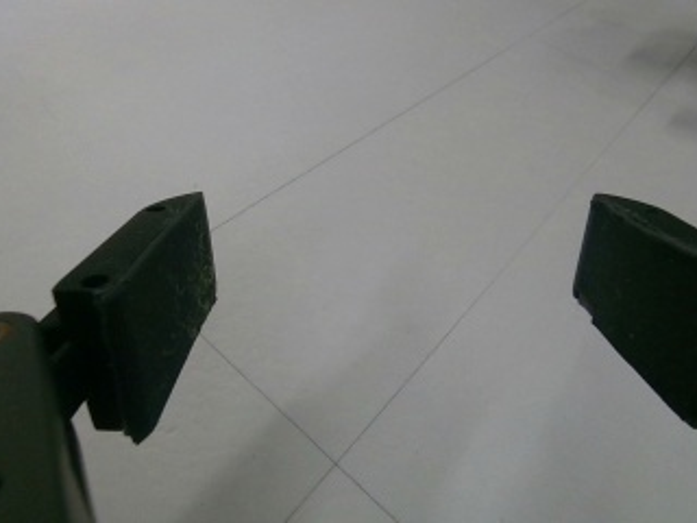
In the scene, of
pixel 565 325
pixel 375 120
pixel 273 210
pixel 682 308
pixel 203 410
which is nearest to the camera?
pixel 682 308

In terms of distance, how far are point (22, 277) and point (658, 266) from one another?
17.7 centimetres

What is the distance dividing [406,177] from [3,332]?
172 mm

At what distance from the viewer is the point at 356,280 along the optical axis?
0.564ft

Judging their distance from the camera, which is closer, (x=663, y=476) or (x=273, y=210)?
(x=663, y=476)

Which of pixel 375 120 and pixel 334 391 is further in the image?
pixel 375 120

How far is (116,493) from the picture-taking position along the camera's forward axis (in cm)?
11.9

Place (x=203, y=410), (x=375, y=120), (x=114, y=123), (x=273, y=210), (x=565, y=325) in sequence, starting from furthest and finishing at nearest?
1. (x=375, y=120)
2. (x=114, y=123)
3. (x=273, y=210)
4. (x=565, y=325)
5. (x=203, y=410)

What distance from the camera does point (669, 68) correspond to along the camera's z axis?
1.080 feet

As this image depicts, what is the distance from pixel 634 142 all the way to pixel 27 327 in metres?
0.29

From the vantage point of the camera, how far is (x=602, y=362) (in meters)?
0.16

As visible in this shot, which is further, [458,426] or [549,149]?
[549,149]

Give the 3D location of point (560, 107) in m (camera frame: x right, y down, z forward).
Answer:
(0.125, -0.090, 0.272)

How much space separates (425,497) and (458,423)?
0.95 inches

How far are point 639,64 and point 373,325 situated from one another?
30.8 centimetres

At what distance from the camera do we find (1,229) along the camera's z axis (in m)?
0.17

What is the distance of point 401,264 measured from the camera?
0.588 ft

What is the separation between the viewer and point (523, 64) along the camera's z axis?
0.30 meters

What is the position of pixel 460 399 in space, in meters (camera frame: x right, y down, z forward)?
(0.035, 0.043, 0.146)

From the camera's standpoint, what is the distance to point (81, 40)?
0.26 metres

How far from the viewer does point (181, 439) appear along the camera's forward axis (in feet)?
0.42

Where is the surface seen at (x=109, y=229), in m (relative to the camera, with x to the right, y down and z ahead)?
(-0.086, -0.011, 0.173)

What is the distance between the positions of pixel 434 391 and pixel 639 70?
303 millimetres
